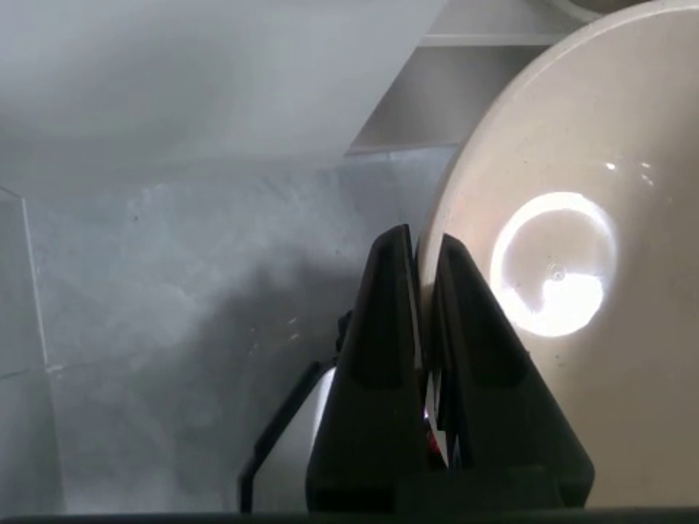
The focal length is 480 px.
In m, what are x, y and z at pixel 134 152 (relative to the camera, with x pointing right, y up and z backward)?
(-0.221, 0.114, -0.503)

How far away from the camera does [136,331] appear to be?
71.4 centimetres

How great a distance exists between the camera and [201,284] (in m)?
0.738

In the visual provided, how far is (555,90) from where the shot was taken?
0.406 feet

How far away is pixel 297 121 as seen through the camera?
1.621 feet

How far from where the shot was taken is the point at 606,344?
0.538ft

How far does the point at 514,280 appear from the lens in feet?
0.536

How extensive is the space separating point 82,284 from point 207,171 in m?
0.264

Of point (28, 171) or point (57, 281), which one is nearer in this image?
point (28, 171)

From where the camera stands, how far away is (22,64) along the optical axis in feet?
1.028

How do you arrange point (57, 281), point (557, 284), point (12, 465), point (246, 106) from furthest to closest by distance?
1. point (57, 281)
2. point (12, 465)
3. point (246, 106)
4. point (557, 284)

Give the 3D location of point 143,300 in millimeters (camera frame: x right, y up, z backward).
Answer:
(-304, -57, -718)

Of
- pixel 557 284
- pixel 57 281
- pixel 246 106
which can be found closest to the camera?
pixel 557 284

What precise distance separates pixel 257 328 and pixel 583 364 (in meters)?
0.633

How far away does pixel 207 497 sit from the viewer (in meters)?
0.717

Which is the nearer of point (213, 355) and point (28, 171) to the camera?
point (28, 171)

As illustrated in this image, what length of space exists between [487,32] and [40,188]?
52.1 cm

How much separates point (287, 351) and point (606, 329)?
63.4 cm

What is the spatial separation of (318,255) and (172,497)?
1.383 feet

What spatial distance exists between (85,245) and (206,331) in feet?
0.689

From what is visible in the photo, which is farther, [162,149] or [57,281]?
[57,281]

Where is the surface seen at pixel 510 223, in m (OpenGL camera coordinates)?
(0.055, 0.013, -0.159)

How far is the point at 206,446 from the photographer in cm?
72.2
